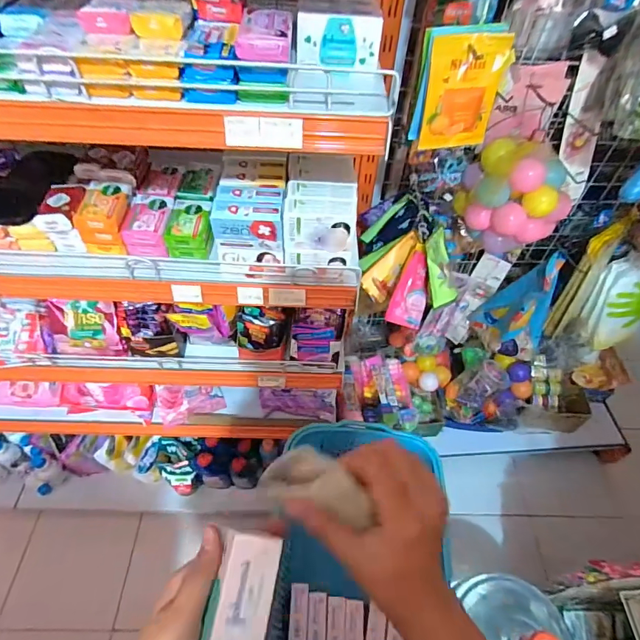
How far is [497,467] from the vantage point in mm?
1315

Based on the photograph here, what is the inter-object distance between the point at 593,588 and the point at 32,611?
139.8 centimetres

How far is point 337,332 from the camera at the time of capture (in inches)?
30.91

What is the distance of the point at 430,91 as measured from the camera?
0.534 m

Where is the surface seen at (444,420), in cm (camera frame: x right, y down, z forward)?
(37.8, 30.6, 126.7)

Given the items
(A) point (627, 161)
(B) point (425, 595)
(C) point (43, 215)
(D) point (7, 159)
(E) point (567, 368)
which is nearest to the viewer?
(B) point (425, 595)

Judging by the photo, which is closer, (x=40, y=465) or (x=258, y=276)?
(x=258, y=276)

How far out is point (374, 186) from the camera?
3.011 feet

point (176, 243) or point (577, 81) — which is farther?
point (577, 81)

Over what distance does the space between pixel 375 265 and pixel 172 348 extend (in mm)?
411

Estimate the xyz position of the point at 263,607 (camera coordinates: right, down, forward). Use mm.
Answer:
(-33, 167, 242)

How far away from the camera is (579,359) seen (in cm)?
135.5

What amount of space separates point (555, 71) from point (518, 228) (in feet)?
0.916

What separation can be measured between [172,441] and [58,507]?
16.87 inches

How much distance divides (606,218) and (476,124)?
65.3 centimetres

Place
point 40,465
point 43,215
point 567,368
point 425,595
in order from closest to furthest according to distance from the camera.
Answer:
point 425,595 < point 43,215 < point 40,465 < point 567,368

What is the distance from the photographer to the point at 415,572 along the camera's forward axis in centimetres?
25.2

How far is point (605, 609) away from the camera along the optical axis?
935 millimetres

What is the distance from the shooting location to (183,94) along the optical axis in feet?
1.349

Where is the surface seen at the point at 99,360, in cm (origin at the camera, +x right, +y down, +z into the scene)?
(-42.5, 7.8, 80.5)

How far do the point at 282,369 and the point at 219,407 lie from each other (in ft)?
1.108

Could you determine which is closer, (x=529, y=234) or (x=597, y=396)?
(x=529, y=234)

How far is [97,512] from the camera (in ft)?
4.090
